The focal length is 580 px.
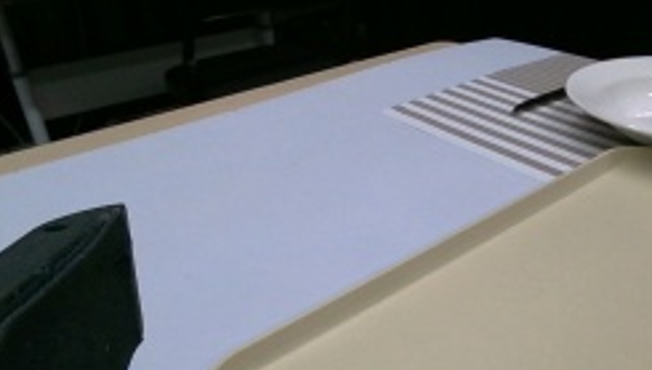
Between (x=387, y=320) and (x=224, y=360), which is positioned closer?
(x=224, y=360)

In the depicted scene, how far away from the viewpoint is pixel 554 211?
0.375 m

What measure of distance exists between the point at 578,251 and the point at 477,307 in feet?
0.276

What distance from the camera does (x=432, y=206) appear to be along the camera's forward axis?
0.398 m

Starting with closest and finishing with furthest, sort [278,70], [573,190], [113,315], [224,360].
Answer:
[113,315] < [224,360] < [573,190] < [278,70]

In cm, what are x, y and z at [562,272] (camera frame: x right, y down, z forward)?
(13.6, 5.0, 31.7)

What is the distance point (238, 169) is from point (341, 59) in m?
0.999

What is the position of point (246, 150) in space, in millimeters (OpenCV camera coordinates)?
(-67, -29, 506)

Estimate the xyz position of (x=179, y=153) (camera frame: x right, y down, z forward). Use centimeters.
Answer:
(-12.4, -2.7, 51.2)

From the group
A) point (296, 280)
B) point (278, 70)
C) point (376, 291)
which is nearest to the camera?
point (376, 291)

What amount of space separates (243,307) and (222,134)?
0.252 meters

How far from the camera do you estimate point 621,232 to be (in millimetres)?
347

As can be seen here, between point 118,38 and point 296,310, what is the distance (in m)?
1.808

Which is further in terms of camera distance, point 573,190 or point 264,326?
point 573,190

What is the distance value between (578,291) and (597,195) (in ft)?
0.365

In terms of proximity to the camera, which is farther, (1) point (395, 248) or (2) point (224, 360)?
(1) point (395, 248)

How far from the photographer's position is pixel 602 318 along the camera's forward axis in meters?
0.282

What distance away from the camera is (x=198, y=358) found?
0.947 feet

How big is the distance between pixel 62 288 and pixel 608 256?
32.5 cm

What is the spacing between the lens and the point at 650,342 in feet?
0.868

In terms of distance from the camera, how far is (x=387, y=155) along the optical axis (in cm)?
47.5

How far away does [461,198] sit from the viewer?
40.5 centimetres

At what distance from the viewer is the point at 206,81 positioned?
136.8 centimetres
